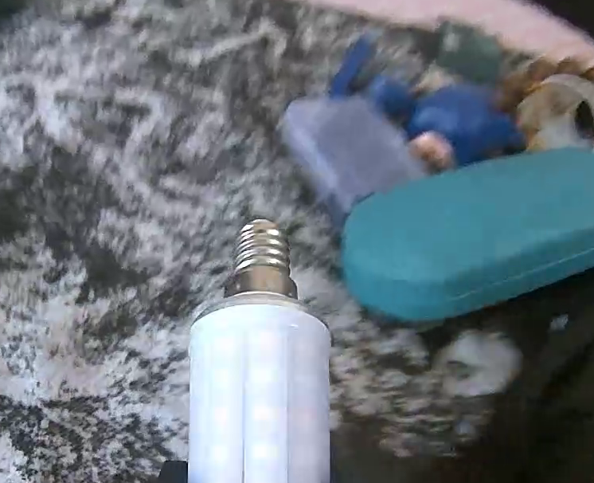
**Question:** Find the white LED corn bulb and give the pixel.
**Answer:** (259, 459)

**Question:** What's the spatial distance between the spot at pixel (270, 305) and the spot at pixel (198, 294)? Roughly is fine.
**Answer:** 11 cm.

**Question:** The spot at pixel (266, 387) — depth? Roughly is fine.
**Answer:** 10 cm.

